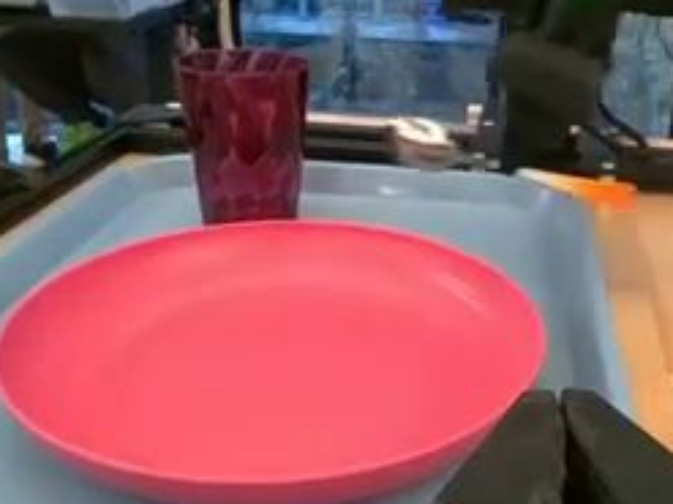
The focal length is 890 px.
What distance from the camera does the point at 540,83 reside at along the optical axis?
0.468 meters

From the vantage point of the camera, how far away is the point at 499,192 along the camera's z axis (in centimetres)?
69.3

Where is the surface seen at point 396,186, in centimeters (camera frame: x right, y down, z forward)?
(5.0, -5.2, 70.6)

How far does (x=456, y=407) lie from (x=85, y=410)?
6.68 inches

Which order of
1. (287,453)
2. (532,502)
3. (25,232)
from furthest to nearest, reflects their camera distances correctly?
(25,232) → (287,453) → (532,502)

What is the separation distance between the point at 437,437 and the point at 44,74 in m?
2.217

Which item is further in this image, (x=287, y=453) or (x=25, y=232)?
(x=25, y=232)

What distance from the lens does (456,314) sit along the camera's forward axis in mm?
504

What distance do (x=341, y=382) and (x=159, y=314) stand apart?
116mm

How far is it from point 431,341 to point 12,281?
24.6 centimetres

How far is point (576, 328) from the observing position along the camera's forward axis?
19.54 inches

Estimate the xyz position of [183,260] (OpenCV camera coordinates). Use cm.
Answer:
(-8.6, 0.5, 53.4)

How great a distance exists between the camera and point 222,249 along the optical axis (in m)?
0.550

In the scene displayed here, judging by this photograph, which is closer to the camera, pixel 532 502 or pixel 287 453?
pixel 532 502

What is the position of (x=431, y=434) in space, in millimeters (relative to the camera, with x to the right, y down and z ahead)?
(45, 84, 402)

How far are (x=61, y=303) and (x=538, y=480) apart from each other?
42.5 cm

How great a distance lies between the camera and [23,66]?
2399 mm

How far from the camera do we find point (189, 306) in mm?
517

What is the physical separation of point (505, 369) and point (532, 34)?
20.2cm

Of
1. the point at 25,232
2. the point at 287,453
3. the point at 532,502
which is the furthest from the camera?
the point at 25,232

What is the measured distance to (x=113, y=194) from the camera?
668 millimetres

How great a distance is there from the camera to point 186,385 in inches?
17.78
